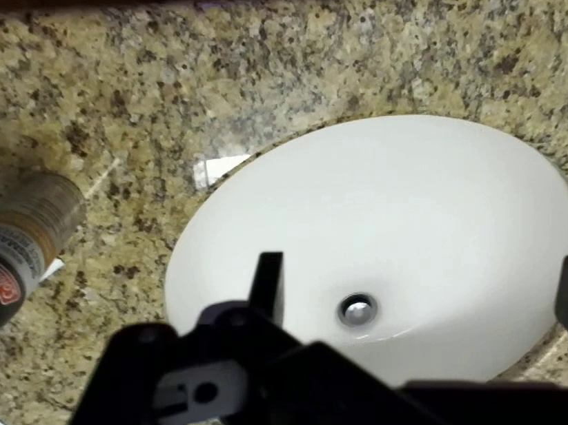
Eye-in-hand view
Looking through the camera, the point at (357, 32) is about 15.6 inches away.
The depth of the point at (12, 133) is 15.9 inches.
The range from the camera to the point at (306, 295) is 19.2 inches.
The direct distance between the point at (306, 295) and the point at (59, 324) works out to 8.7 inches.
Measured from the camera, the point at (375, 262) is 19.1 inches away.
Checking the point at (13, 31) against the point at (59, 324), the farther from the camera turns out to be the point at (59, 324).
